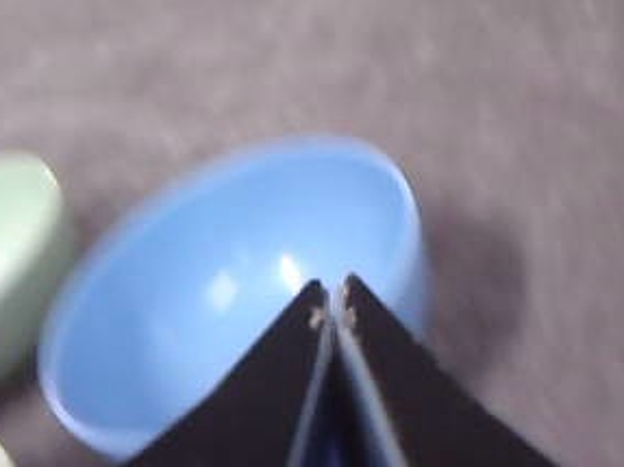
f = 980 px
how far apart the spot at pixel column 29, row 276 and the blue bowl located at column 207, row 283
3.1 inches.
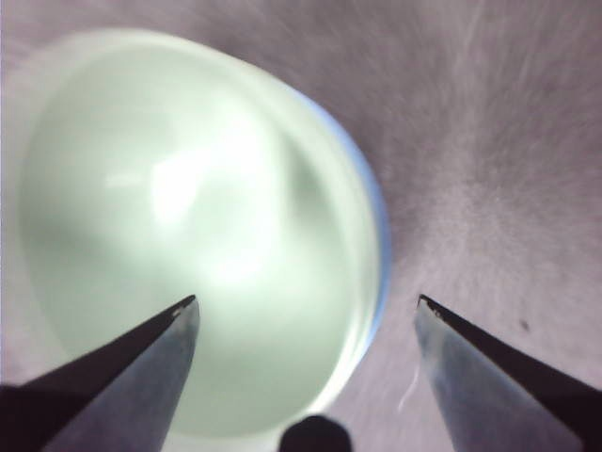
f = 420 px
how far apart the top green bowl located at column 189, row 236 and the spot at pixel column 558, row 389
6.3 inches.
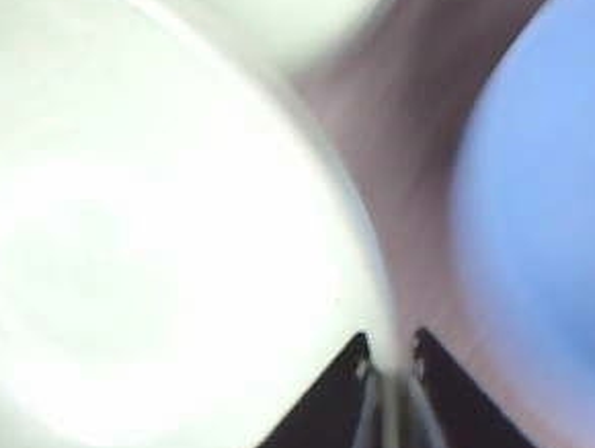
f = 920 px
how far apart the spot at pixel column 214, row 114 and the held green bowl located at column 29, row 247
2.0 inches.
